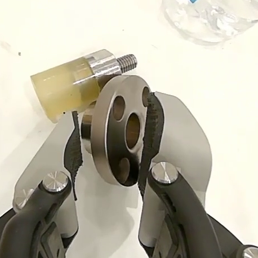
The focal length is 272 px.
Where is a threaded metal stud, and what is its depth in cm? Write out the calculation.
Pixel: (74, 81)
Opposite edges: (38, 100), (137, 63)
Size in the image = sqrt((137 - 38)^2 + (100 - 63)^2) = 106 px
Physical size ≈ 6.0 cm
Distance = focal length * physical size / size in the image = 272 * 6.0 / 106 = 15.4 cm
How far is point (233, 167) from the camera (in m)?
0.18
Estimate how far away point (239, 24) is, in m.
0.16
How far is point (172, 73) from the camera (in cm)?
18.6
